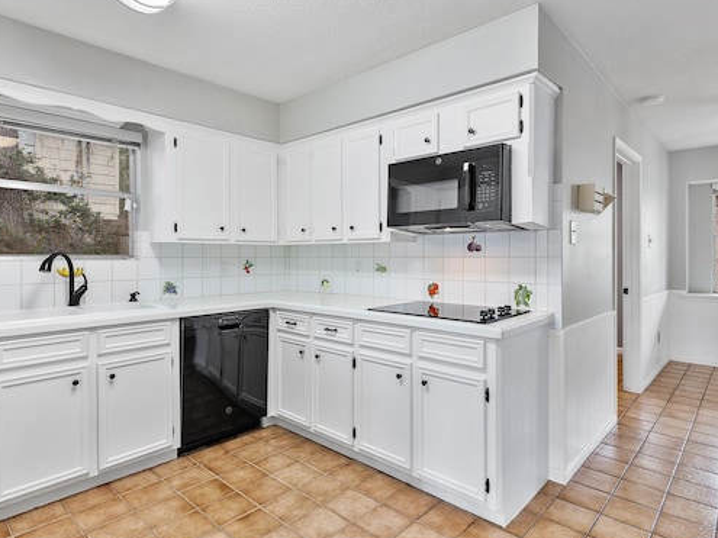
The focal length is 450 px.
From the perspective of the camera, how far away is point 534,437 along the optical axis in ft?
7.79

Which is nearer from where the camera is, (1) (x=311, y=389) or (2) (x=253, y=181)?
(1) (x=311, y=389)

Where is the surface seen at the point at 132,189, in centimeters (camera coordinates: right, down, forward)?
(-161, -57, 322)

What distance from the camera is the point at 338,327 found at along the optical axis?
2.79 metres

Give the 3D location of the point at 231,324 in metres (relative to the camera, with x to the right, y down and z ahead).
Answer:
(-0.85, 0.36, 3.02)

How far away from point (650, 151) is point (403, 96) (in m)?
2.98

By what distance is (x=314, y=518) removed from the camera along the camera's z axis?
2.19 meters

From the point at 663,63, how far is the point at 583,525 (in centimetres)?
278

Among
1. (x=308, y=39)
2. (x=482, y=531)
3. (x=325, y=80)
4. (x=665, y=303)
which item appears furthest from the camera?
(x=665, y=303)

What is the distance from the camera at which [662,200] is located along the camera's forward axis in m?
4.78

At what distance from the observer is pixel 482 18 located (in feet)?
7.66

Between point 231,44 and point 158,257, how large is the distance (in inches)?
61.2

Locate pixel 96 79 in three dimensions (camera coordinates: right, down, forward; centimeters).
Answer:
(-161, -117, 275)

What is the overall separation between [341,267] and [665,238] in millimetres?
3803

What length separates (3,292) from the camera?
2622 millimetres

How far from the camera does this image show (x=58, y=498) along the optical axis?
2.38 meters

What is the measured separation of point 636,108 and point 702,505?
295cm

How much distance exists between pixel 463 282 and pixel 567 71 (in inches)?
54.8

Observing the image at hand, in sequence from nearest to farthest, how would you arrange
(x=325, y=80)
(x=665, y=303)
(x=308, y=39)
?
(x=308, y=39) < (x=325, y=80) < (x=665, y=303)

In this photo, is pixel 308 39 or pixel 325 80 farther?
pixel 325 80

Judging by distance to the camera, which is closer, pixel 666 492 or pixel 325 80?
pixel 666 492

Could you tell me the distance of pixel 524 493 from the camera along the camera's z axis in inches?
89.3

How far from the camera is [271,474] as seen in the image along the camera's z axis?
8.56 ft
